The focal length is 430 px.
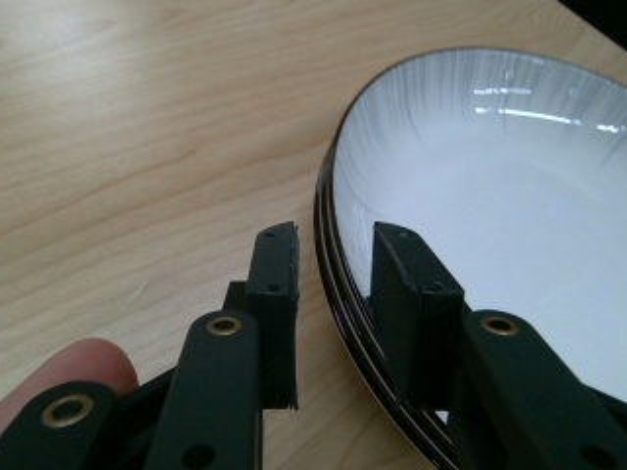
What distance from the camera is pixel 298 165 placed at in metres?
0.184

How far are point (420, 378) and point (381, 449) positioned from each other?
0.212ft

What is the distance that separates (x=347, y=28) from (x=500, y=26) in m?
0.128

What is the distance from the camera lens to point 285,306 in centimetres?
7.6

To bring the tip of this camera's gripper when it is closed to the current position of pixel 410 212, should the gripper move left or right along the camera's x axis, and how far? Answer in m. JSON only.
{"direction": "right", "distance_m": 0.032}

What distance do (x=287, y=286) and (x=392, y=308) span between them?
2.3cm

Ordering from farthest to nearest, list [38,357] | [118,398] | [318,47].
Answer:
1. [318,47]
2. [38,357]
3. [118,398]

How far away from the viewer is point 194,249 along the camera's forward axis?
0.492ft

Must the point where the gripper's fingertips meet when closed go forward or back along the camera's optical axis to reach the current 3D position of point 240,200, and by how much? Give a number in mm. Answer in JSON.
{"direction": "forward", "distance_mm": 53}

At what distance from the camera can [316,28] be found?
0.248 m

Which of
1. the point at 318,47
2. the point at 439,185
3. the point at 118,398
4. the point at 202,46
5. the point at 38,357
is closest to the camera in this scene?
the point at 118,398

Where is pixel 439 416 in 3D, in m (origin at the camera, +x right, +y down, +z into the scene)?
(0.024, 0.035, 0.082)

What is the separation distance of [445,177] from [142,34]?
162 millimetres

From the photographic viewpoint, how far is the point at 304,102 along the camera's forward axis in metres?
0.207

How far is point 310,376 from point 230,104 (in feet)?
0.414

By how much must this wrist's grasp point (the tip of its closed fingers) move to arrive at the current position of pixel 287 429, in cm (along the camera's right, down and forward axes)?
(-1.4, 5.1, 1.3)

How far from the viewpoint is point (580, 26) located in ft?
1.126

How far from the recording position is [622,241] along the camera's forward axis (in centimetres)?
19.0

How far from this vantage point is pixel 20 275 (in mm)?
130

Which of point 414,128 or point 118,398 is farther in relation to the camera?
point 414,128

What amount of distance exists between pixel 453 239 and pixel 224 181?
95 millimetres

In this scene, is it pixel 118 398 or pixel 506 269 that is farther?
pixel 506 269

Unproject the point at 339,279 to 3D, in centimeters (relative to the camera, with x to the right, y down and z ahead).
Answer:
(0.6, 1.0, 9.3)

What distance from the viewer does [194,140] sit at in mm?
178

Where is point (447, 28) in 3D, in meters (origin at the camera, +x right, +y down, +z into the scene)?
(0.090, -0.139, 0.288)

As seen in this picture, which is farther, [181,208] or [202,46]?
[202,46]

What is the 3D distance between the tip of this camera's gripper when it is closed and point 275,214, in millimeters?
60
